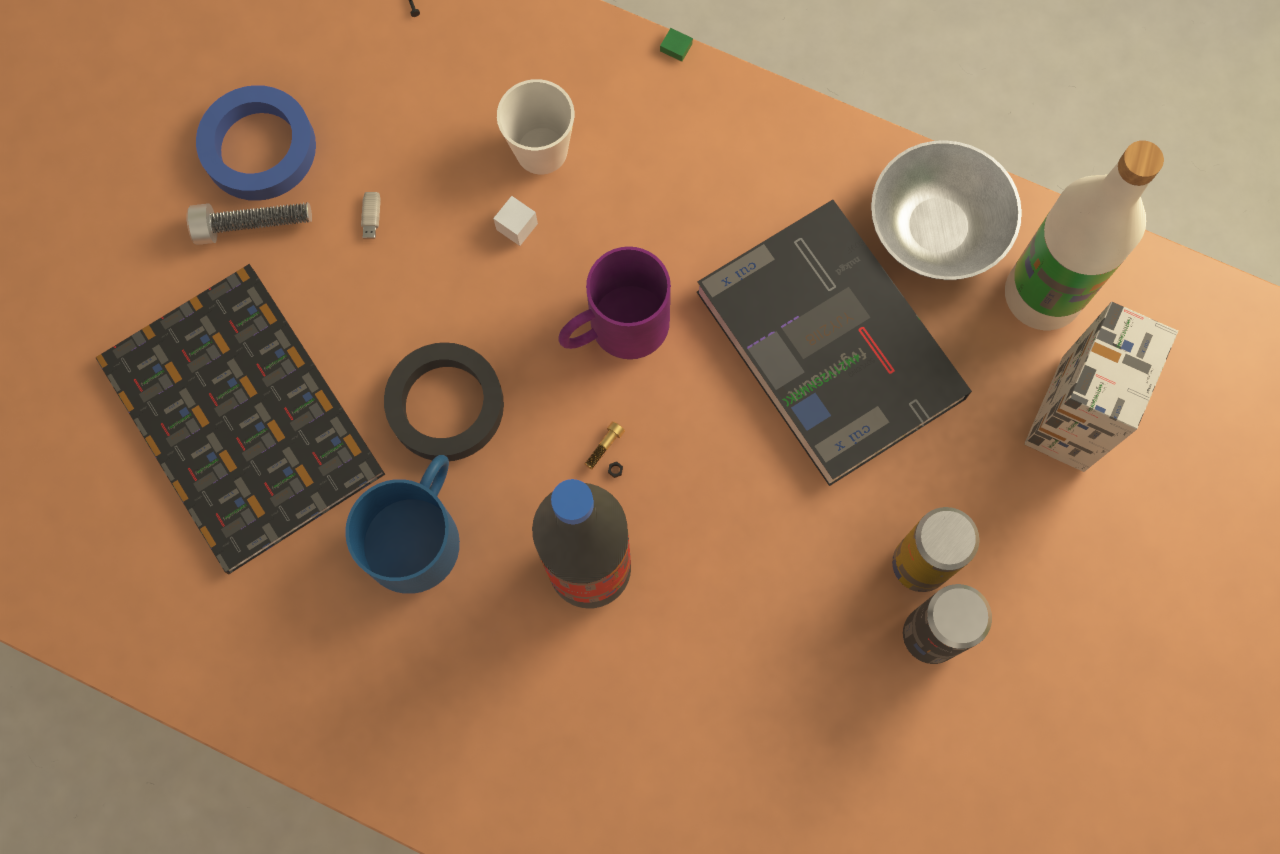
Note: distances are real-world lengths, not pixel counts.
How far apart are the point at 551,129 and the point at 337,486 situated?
41.0 cm

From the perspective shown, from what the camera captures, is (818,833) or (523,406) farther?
(523,406)

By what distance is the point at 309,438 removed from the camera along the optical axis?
1.385 meters

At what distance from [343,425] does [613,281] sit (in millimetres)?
286

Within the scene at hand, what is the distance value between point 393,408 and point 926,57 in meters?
1.342

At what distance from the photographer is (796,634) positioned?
1348 mm

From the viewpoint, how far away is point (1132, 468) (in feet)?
4.540

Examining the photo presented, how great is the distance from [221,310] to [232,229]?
82 mm

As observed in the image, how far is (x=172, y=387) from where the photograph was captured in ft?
4.589

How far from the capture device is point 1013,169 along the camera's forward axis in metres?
2.331

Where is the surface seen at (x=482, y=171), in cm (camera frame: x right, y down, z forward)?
(-15.5, -25.1, 146.6)

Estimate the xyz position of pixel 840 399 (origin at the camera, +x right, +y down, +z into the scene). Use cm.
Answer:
(18.5, -2.5, 137.3)

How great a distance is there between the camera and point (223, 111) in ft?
4.786

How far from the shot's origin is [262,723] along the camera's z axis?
1.333 metres

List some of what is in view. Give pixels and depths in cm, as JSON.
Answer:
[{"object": "bottle", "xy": [583, 543], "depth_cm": 114.0}, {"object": "bolt", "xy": [605, 444], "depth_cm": 138.2}]

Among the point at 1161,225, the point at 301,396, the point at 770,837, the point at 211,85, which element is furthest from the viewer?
the point at 1161,225

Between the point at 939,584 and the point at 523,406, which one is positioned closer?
the point at 939,584

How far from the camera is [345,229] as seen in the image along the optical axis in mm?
1452
